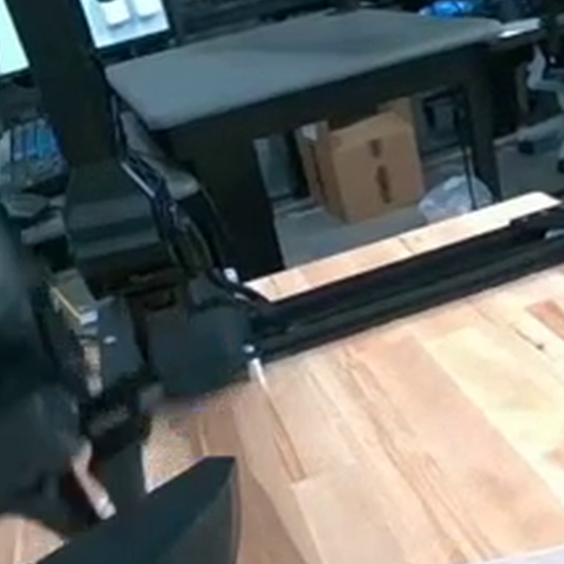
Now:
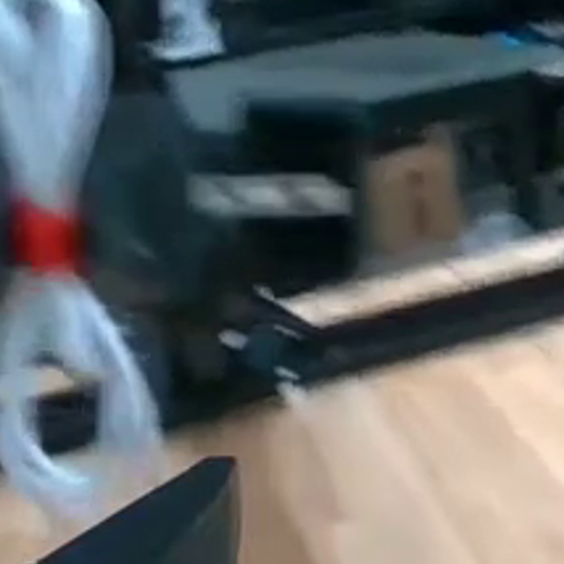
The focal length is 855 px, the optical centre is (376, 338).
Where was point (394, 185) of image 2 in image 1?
[355, 155]
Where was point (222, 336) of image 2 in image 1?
[190, 319]
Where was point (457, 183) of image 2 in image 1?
[417, 148]
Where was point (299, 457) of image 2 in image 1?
[263, 425]
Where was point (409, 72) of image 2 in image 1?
[354, 50]
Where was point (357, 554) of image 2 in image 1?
[317, 505]
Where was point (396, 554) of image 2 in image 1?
[352, 503]
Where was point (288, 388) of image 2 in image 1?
[252, 363]
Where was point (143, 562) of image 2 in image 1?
on the gripper
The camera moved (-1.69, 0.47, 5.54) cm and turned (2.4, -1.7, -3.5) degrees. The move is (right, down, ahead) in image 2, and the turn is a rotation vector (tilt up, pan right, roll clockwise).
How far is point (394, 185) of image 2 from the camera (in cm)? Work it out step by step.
Match in image 1: (355, 155)
Lens distortion: small
Without the rotation = (355, 155) rotated by (-2.4, 1.7, 3.5) degrees = (390, 192)
Disparity in y = 192 - 185 = 7 px, too small to triangulate
Estimated depth ~ 334.9 cm
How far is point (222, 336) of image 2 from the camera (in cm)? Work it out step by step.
Match in image 1: (190, 319)
Lens distortion: small
Without the rotation = (190, 319) rotated by (-2.4, 1.7, 3.5) degrees = (217, 344)
Disparity in y = 344 - 336 = 8 px, too small to triangulate
Estimated depth ~ 64.3 cm
